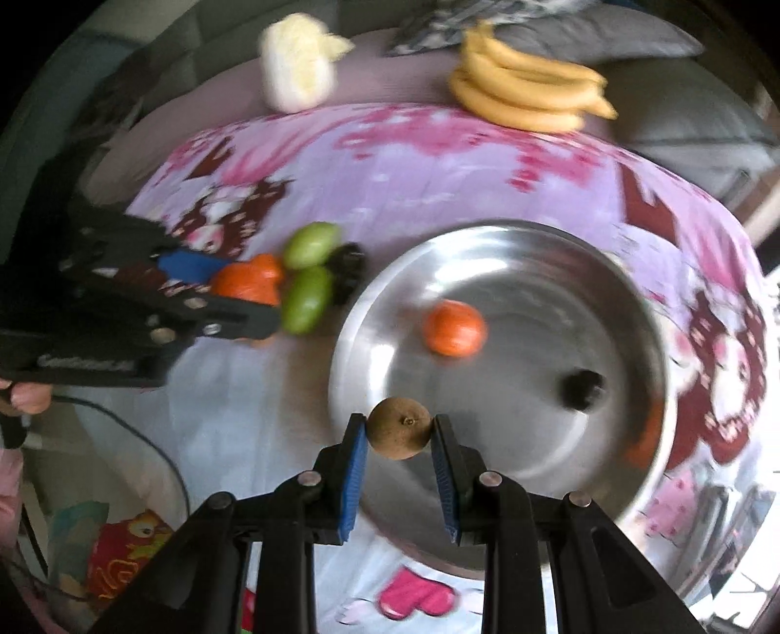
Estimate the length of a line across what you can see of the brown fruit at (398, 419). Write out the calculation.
True size ≈ 2.5 cm
Edges: (396, 461), (400, 397)
Apparent size = √((400 - 396)² + (461 - 397)²) = 64 px
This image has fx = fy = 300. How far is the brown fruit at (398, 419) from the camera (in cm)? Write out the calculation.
Depth = focal length × true size / apparent size = 300 × 2.5 / 64 = 11.7 cm
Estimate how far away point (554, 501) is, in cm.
7.0
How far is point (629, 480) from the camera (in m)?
0.14
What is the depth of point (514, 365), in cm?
19.5
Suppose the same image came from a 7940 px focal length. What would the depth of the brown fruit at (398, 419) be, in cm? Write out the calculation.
Depth = focal length × true size / apparent size = 7940 × 2.5 / 64 = 310.2 cm
